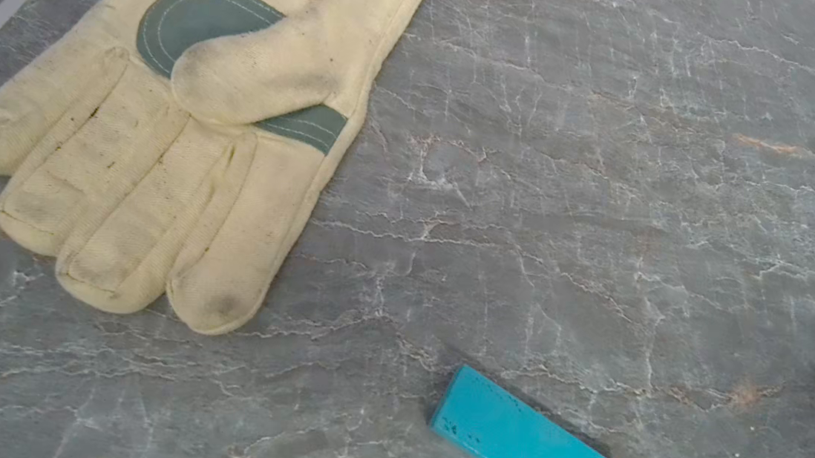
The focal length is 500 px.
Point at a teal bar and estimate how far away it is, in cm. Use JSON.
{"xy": [481, 419], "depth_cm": 22.1}
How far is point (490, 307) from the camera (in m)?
0.26
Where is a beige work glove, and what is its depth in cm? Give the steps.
Location: (174, 131)
Endpoints: (78, 23), (335, 166)
Apparent size = sqrt((335 - 78)^2 + (166 - 23)^2) = 294 px
True size ≈ 13.3 cm
Depth = focal length * true size / apparent size = 500 * 13.3 / 294 = 22.6 cm
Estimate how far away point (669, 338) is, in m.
0.28
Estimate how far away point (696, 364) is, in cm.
27.8
